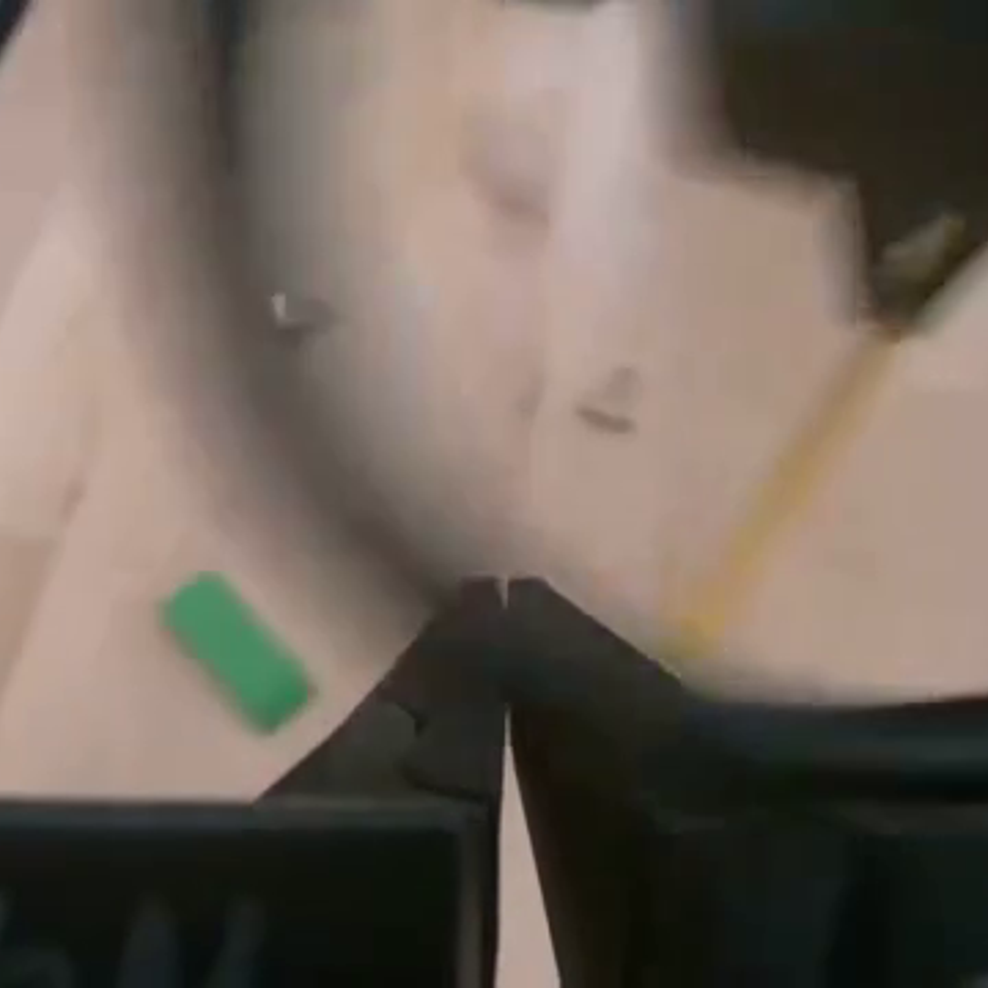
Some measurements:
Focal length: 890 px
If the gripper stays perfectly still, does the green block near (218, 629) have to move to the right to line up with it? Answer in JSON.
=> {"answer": true}
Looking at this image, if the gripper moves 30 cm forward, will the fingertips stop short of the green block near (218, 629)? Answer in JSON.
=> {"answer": false}
